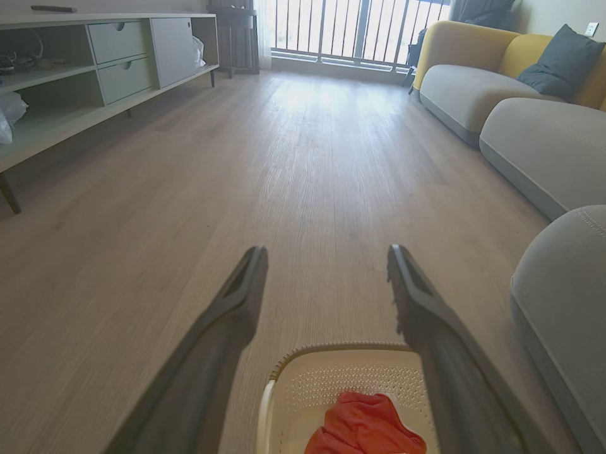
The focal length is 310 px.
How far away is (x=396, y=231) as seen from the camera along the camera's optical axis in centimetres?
98.9

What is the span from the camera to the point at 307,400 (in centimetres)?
51.9

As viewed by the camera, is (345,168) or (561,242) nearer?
(561,242)

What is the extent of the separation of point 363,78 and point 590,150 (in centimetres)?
264.1

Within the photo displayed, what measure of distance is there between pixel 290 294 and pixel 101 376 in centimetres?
38.7

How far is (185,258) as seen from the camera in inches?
33.33

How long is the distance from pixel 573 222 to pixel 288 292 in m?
0.605

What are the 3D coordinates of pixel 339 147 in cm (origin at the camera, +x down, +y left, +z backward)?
(-40.7, -18.6, -155.4)

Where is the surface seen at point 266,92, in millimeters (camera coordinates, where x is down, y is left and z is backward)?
(-1037, 284, -2383)

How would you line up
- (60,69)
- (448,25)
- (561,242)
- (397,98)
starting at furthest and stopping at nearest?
(397,98)
(448,25)
(60,69)
(561,242)

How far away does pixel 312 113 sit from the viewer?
6.620 ft

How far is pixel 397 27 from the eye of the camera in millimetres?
2965

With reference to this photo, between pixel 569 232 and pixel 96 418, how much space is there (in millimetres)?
868

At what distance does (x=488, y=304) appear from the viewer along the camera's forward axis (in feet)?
2.472

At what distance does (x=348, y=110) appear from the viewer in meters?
2.132

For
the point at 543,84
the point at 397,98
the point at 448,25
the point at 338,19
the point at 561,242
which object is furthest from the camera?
the point at 338,19

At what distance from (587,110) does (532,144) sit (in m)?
0.353

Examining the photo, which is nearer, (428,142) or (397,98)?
(428,142)

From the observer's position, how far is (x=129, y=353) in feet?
2.065

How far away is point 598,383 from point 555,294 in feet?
0.497

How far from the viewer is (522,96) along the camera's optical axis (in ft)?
4.634

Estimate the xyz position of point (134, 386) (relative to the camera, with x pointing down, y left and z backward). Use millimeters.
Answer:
(281, 297, -576)

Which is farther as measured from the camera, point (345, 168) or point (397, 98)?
point (397, 98)
